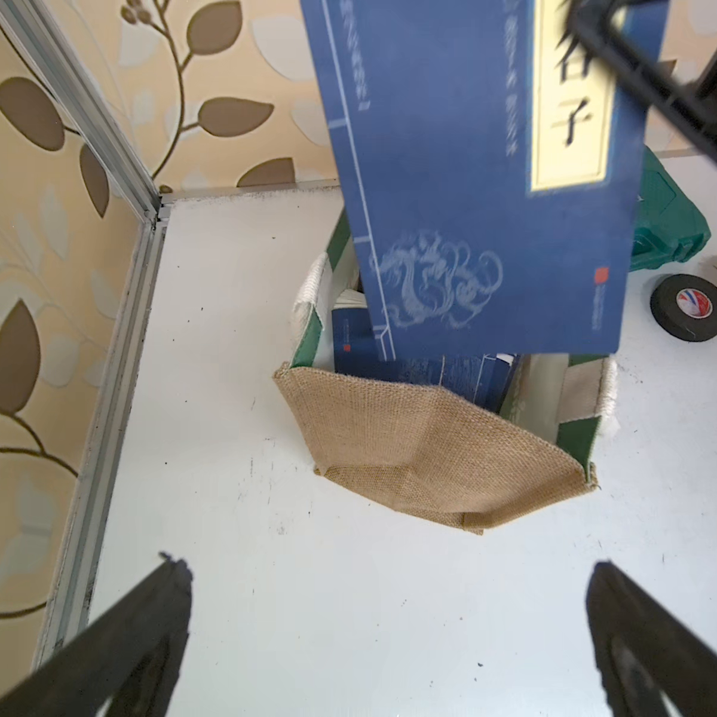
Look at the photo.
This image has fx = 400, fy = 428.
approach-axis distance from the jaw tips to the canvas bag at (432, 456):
16.1 cm
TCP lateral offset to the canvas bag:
right 3.1 cm
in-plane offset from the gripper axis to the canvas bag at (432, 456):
right 3.1 cm, down 9.9 cm
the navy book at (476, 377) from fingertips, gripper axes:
right 6.9 cm, down 6.7 cm, forward 21.1 cm
